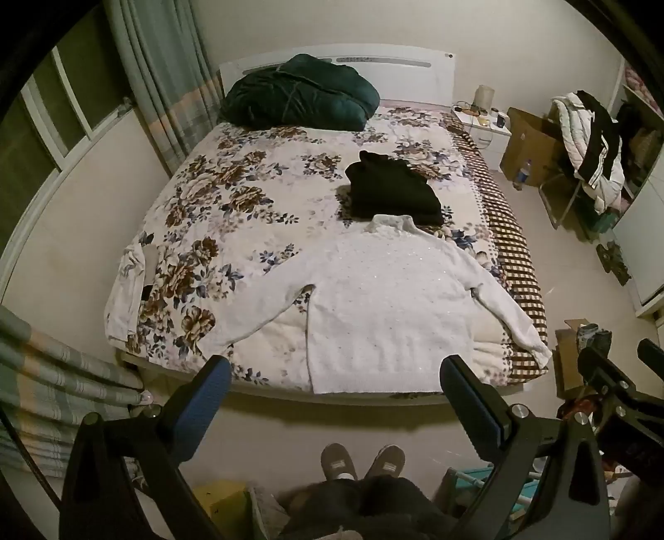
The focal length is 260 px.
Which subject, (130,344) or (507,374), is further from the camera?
(130,344)

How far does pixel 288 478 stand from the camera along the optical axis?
2.822 feet

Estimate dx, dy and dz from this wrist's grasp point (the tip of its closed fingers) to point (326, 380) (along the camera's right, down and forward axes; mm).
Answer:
(-16, 238, 524)

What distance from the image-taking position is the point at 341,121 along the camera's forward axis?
4.067 ft

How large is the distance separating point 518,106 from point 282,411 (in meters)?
2.771

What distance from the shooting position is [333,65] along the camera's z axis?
1275mm

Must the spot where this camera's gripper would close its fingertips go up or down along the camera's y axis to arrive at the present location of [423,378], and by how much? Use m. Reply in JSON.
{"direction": "down", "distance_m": 0.239}

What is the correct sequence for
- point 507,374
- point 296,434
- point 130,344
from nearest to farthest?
point 507,374, point 130,344, point 296,434

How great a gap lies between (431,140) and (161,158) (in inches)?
67.57

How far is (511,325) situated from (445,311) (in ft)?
0.784

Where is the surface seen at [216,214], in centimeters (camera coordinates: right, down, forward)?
(-49.0, -27.5, 97.5)

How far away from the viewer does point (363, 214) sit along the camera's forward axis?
0.882 metres

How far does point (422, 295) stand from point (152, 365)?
97.0cm

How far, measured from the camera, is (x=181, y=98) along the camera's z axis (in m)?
1.225

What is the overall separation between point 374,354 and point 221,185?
1.004 meters

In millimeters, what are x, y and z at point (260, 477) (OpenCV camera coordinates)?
(-324, 891, 859)

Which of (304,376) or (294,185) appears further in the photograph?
(294,185)

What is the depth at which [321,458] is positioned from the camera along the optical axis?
35.78 inches

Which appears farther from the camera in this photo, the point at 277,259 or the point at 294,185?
the point at 294,185

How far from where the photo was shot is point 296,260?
828 millimetres

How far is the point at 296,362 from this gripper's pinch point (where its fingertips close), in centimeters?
59.3

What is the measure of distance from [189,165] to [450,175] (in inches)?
55.06

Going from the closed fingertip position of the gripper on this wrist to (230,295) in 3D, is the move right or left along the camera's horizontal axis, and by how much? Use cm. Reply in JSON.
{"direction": "left", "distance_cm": 33.5}

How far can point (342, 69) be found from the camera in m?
1.287

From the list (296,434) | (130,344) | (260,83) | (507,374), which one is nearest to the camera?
(507,374)

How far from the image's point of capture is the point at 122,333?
2.380ft

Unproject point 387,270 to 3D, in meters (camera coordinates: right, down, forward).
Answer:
(0.170, -0.028, 0.782)
